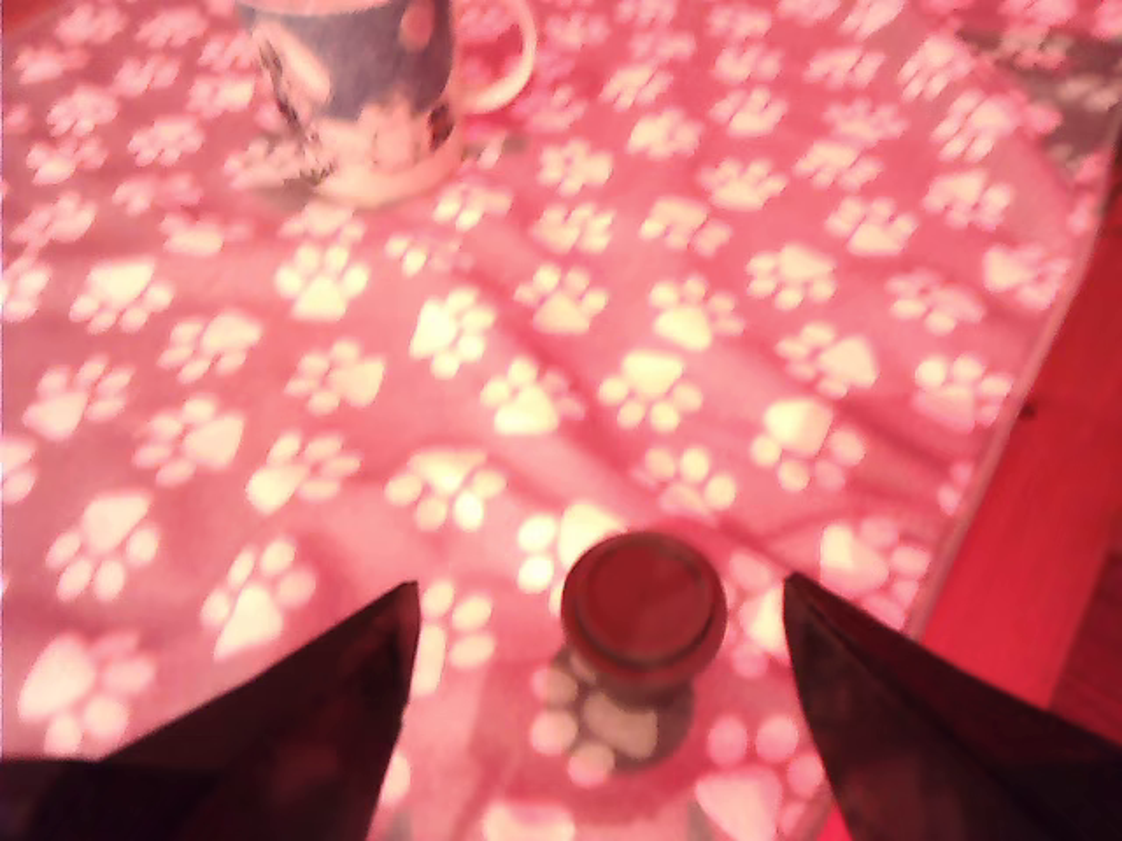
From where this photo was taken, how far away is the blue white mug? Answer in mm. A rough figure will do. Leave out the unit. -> 287
